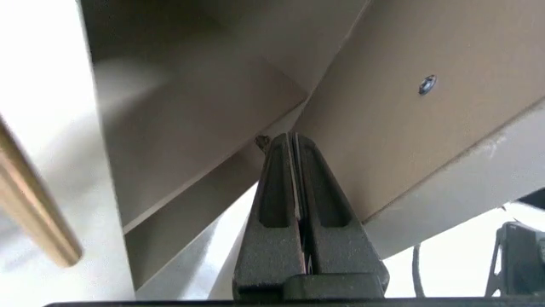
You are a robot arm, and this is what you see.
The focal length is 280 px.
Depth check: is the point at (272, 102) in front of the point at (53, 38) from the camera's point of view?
no
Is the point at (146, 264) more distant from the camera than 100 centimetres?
no
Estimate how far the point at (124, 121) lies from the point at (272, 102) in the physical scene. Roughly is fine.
21 centimetres
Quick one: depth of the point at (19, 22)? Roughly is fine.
7 centimetres
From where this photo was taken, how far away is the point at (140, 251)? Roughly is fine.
49 centimetres
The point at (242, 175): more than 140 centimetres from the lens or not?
no
